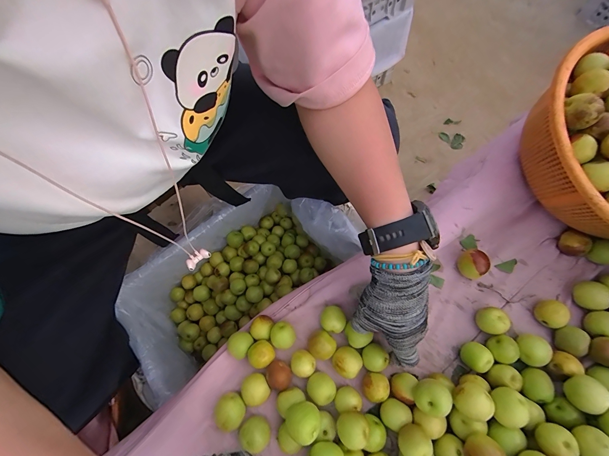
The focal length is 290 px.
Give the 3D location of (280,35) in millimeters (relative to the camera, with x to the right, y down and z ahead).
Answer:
(-18, -145, 215)

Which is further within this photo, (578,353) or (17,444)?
(578,353)

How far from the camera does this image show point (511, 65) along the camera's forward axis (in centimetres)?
94.5

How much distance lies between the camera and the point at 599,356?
31.5cm

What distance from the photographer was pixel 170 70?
193 mm

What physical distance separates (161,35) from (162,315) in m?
0.541

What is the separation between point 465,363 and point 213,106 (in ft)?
1.240

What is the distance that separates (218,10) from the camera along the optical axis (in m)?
0.177

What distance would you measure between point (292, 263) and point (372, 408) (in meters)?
0.316

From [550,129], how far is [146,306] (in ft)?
2.181

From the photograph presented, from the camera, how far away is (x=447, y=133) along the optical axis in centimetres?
89.0

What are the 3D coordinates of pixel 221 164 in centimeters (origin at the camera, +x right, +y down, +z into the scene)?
(-12.0, -9.1, 40.9)

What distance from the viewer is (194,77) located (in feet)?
0.657

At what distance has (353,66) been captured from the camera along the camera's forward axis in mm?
245

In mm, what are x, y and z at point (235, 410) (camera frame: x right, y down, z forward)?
(-75, 197, 308)

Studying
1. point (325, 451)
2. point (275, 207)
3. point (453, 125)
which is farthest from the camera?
point (453, 125)

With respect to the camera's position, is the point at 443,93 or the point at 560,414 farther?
the point at 443,93

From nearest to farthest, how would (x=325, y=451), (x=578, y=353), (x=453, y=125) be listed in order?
1. (x=325, y=451)
2. (x=578, y=353)
3. (x=453, y=125)

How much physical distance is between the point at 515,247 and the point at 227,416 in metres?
0.412

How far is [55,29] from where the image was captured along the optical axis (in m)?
0.138

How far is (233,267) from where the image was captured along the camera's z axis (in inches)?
23.57

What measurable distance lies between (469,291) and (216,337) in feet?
1.523

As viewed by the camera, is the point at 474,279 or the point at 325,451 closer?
the point at 325,451
